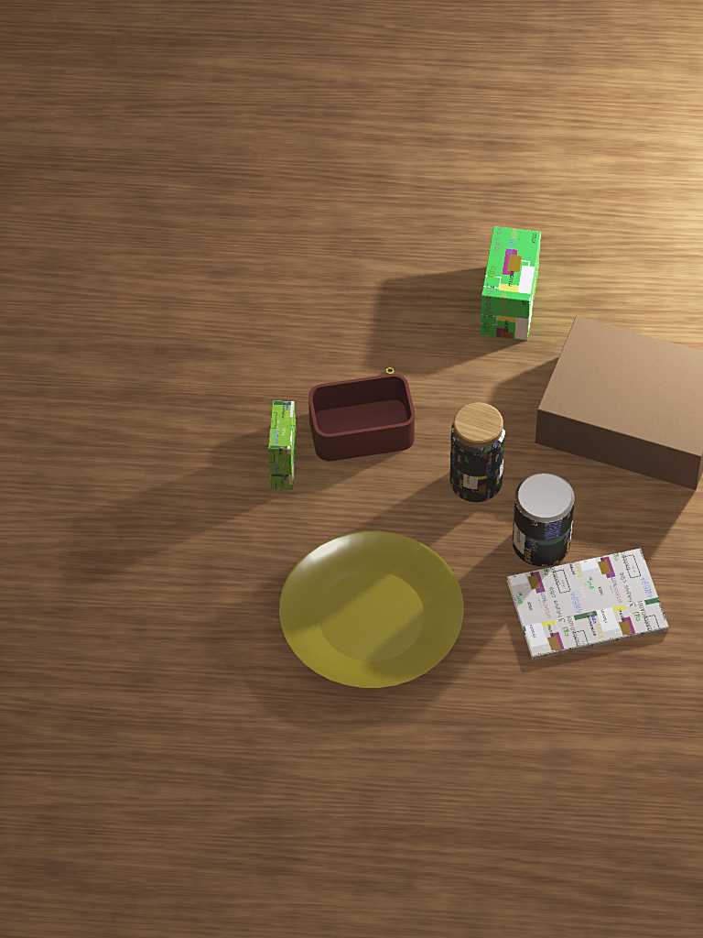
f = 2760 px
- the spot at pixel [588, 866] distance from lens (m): 3.26
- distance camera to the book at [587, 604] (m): 3.46
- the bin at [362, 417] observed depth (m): 3.64
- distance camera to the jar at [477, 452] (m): 3.46
